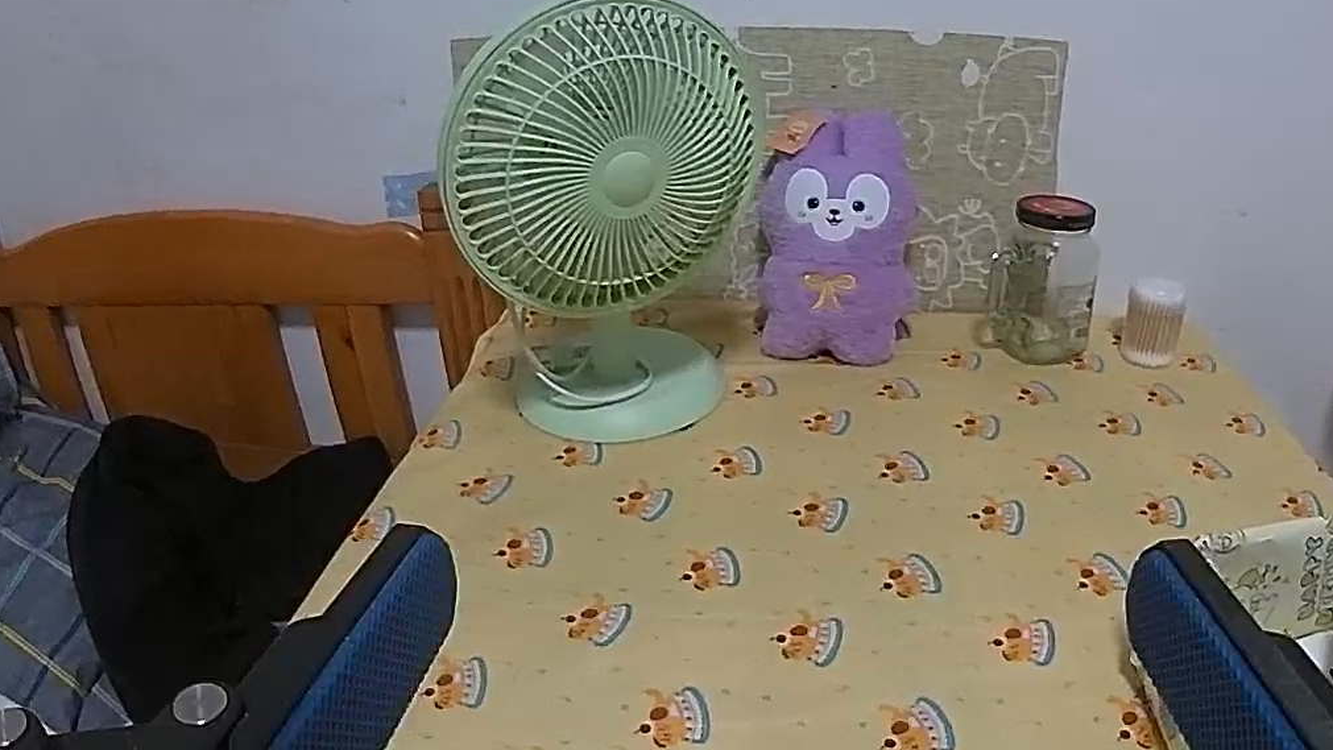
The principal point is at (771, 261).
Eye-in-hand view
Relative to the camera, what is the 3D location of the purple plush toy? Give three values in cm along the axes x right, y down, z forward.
[4.5, -8.0, 69.4]
